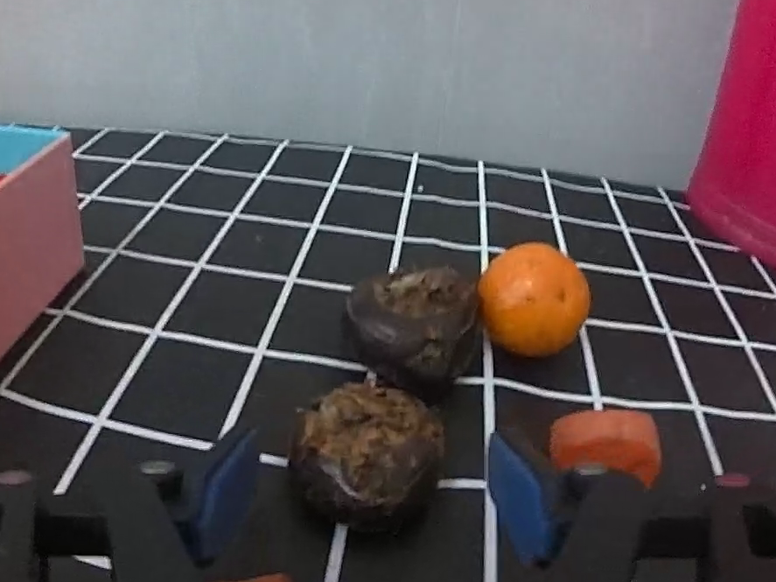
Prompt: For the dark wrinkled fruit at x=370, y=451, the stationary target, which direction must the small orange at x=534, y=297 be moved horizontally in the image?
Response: Left.

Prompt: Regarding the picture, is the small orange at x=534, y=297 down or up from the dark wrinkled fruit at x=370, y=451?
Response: Up.

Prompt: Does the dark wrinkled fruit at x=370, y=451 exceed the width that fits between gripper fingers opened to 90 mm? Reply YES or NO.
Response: NO.

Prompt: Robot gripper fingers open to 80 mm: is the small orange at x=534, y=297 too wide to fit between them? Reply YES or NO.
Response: NO.

